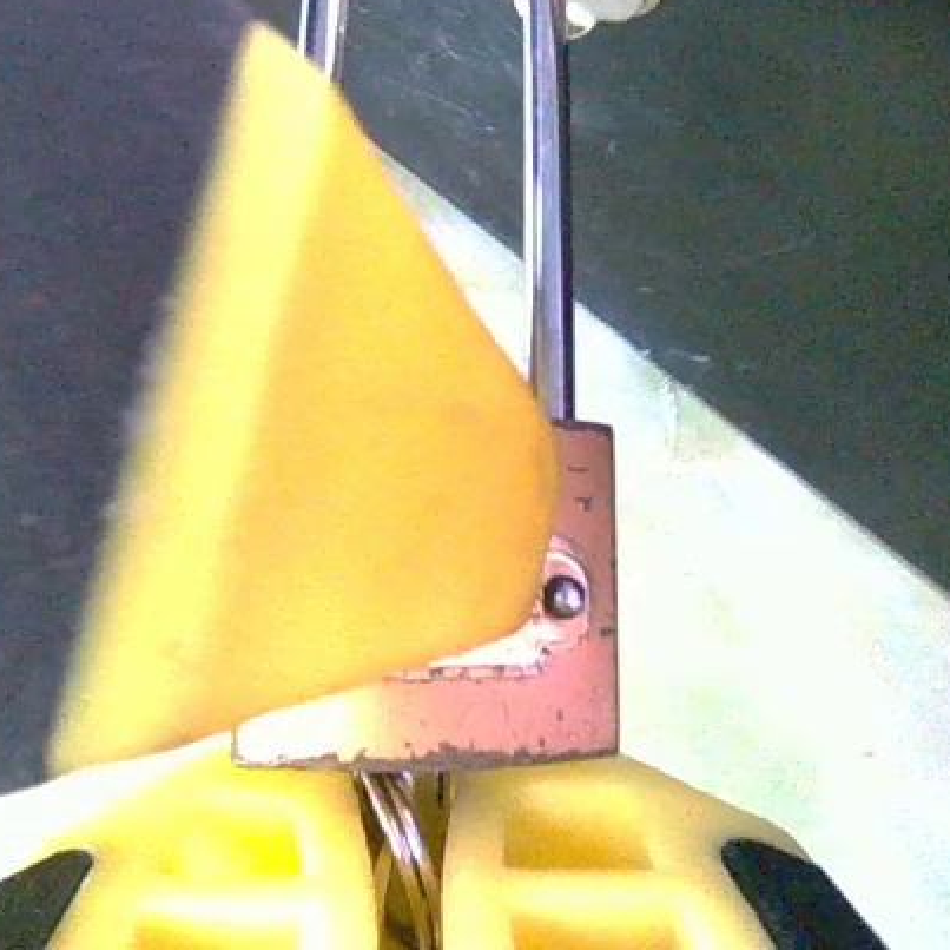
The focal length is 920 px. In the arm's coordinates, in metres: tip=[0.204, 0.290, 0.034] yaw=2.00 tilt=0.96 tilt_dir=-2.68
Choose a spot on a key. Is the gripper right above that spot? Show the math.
Key: pixel (408, 868)
Spot straight below the gripper: (405, 745)
Error right in the image ≈ 0.001 m
Error up in the image ≈ -0.012 m
Image right, in the arm's axes = (cos(yaw), sin(yaw)) = (cos(2.00), sin(2.00)) = (-0.416, 0.909)
Image up, in the arm's axes = (-sin(yaw), cos(yaw)) = (-0.909, -0.416)
Move = error right · image right + error up · image up = 0.001 · (-0.416, 0.909) + (-0.012) · (-0.909, -0.416) = (0.010, 0.006) m
Goal = tip + move = (0.204, 0.290) + (0.010, 0.006) = (0.214, 0.296) m
Distance to move = √(0.010² + 0.006²) = 0.012 m
Lined up (within 0.02 m)? 0.012 < 0.02, so yes
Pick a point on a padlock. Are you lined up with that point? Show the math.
Padlock: pixel (566, 632)
Spot straight below the gripper: (405, 745)
Error right in the image ≈ 0.013 m
Error up in the image ≈ 0.003 m
Image right, in the arm's axes = (cos(yaw), sin(yaw)) = (cos(2.00), sin(2.00)) = (-0.416, 0.909)
Image up, in the arm's axes = (-sin(yaw), cos(yaw)) = (-0.909, -0.416)
Move = error right · image right + error up · image up = 0.013 · (-0.416, 0.909) + 0.003 · (-0.909, -0.416) = (-0.008, 0.011) m
Goal = tip + move = (0.204, 0.290) + (-0.008, 0.011) = (0.196, 0.301) m
Distance to move = √((-0.008)² + 0.011²) = 0.014 m
Lined up (within 0.02 m)? 0.014 < 0.02, so yes
